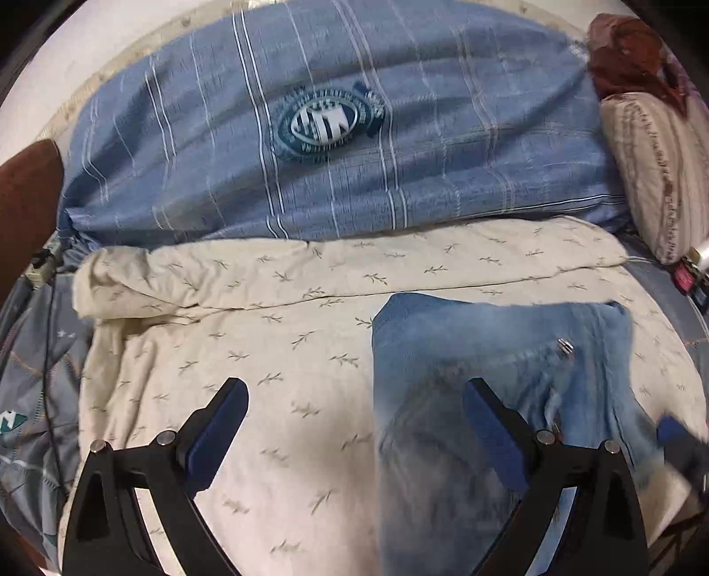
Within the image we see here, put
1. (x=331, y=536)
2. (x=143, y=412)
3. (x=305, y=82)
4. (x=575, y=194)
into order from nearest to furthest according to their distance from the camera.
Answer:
(x=331, y=536), (x=143, y=412), (x=305, y=82), (x=575, y=194)

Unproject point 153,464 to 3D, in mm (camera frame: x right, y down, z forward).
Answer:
(-57, 46, 51)

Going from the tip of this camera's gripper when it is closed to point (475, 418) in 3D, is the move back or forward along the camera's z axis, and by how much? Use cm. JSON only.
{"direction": "back", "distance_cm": 3.7}

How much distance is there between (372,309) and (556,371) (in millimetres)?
186

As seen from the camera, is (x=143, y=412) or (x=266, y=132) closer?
(x=143, y=412)

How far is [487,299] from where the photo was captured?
26.4 centimetres

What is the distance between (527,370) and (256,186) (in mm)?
345

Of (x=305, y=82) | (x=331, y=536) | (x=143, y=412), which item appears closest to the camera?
(x=331, y=536)

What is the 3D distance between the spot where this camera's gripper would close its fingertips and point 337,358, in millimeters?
115

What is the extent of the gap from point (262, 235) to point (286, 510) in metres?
0.324

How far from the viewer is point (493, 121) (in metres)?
0.290

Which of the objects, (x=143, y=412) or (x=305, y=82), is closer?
(x=143, y=412)

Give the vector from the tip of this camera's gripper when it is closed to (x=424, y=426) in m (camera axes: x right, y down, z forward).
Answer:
(0.043, 0.039, 0.018)

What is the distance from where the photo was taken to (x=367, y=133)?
0.302 meters

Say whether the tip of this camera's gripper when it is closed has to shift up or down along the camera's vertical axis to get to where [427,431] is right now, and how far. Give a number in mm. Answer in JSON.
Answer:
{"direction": "down", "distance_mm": 41}

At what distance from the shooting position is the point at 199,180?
283 millimetres

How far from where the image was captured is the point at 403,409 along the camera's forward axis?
6.32 inches

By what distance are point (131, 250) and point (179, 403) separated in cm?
24.5

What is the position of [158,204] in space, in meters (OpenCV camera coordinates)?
(-0.260, -0.134, 0.276)

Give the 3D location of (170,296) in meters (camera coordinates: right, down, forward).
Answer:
(-0.238, -0.011, 0.295)

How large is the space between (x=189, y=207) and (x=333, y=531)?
0.375 m

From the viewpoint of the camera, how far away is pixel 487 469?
11.8 centimetres

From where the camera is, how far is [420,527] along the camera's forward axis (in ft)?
0.364

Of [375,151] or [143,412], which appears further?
[375,151]

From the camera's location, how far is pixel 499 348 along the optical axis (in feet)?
0.518

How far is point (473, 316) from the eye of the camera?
176 millimetres

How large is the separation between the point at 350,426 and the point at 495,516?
12.8 cm
